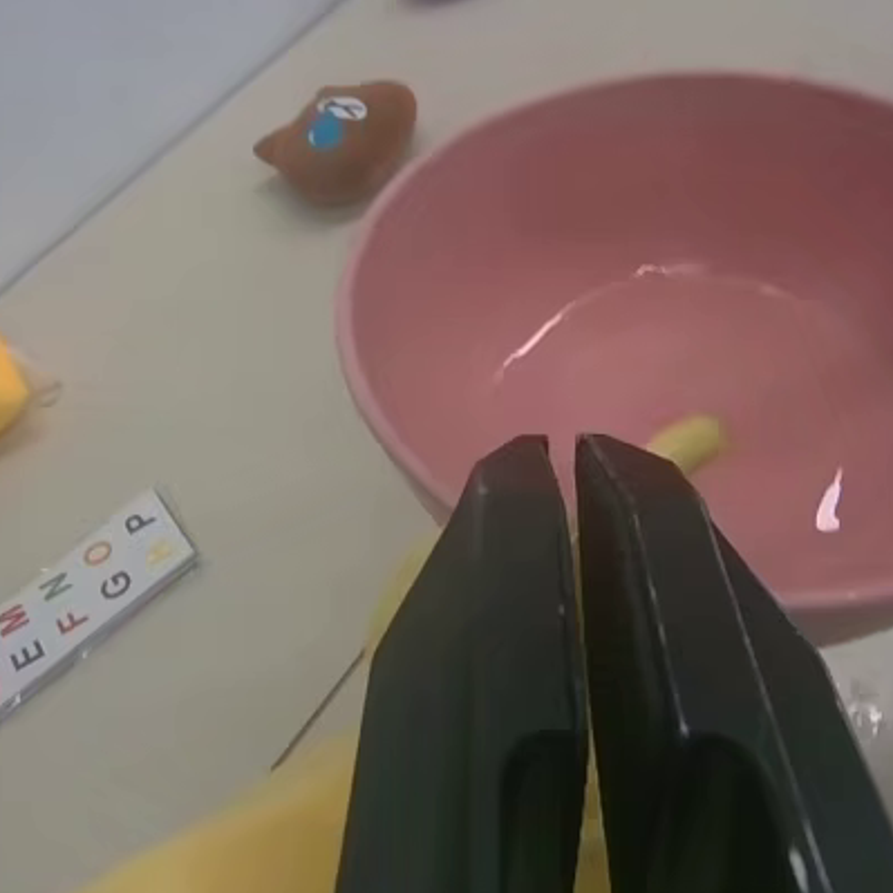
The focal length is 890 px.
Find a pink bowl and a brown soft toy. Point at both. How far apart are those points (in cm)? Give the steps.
Pink bowl: pixel (755, 251), depth ≈ 21.2 cm
Brown soft toy: pixel (348, 139), depth ≈ 51.5 cm
Offset in the image plane ≈ 19.3 cm
Depth offset = 51.5 − 21.2 = 30.3 cm
Total distance = √(offset in the image plane² + depth offset²) = √(19.3² + 30.3²) = 35.9 cm
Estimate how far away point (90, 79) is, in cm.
58.6
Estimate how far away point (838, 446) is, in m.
0.184
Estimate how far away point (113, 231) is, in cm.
60.0
